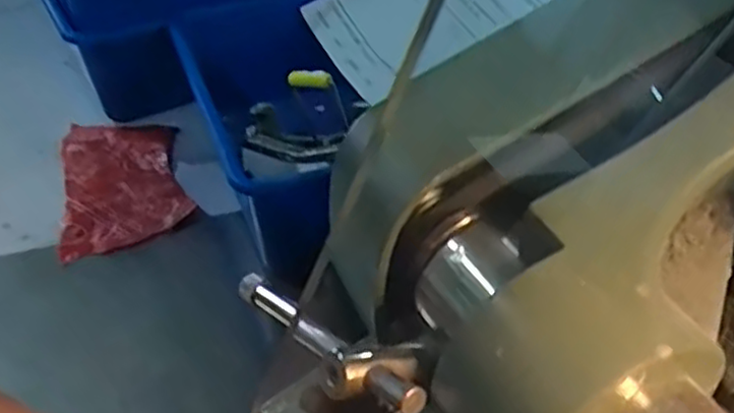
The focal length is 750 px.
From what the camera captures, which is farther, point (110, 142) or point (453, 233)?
point (110, 142)

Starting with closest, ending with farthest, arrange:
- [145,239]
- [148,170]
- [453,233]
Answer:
[453,233] → [145,239] → [148,170]

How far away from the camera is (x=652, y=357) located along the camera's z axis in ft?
0.456

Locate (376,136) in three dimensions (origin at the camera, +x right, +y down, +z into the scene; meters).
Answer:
(0.002, -0.018, 0.190)

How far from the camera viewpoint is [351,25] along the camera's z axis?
14.65 inches

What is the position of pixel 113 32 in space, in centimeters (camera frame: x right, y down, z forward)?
(-14.2, -9.8, 42.2)

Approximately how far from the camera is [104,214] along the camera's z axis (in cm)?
38.7

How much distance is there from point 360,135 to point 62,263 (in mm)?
227

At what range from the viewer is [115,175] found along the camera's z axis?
40.3 cm

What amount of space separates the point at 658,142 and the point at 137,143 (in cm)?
30.9

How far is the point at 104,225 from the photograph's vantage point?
1.244 ft

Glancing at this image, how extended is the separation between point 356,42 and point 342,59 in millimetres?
16

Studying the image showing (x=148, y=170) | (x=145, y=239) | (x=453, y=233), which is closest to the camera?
(x=453, y=233)

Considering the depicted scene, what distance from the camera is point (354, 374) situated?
157mm

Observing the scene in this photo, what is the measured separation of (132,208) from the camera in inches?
15.11

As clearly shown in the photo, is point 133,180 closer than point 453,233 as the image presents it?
No

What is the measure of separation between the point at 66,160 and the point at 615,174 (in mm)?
325

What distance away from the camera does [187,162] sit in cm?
40.4

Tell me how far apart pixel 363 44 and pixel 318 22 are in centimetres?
2.4

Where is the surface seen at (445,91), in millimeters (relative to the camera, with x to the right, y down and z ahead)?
(21, -30, 199)

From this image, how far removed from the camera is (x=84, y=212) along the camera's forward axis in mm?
387

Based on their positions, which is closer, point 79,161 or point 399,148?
point 399,148

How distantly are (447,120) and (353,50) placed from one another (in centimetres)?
17.9
